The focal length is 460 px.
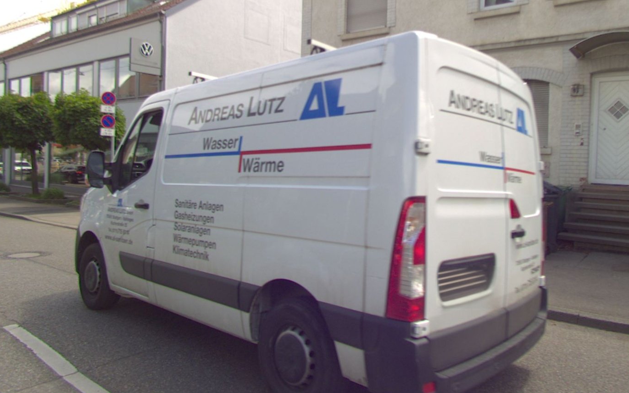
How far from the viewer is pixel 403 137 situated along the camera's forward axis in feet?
7.57

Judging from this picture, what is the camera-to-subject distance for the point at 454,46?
217 cm

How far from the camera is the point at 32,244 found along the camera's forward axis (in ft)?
30.5

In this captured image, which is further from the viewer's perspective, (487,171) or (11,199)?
(11,199)

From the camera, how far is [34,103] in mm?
18496

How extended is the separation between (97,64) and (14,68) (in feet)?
32.2

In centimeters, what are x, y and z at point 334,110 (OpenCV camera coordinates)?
(12, -50, 269)

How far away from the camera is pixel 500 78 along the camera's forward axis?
76.8 inches

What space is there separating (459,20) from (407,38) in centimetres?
30

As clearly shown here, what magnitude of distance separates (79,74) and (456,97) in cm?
2808

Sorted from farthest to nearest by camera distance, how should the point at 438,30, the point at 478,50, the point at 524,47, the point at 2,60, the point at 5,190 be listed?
the point at 2,60
the point at 5,190
the point at 438,30
the point at 478,50
the point at 524,47

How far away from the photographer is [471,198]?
6.50 feet

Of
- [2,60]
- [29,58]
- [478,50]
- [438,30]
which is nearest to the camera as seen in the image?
[478,50]

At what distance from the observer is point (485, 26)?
2.05 meters

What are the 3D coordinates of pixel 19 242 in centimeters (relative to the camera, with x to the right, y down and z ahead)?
(-565, 84, 936)

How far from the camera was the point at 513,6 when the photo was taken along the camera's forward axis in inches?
75.7

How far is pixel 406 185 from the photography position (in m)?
2.25

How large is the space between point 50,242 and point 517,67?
32.0ft

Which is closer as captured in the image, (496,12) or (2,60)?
(496,12)

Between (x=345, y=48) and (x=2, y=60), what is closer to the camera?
(x=345, y=48)

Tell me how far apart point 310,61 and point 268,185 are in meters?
0.83

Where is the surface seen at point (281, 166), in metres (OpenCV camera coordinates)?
(-0.20, -0.19, 2.96)

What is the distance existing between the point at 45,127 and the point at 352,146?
19594mm
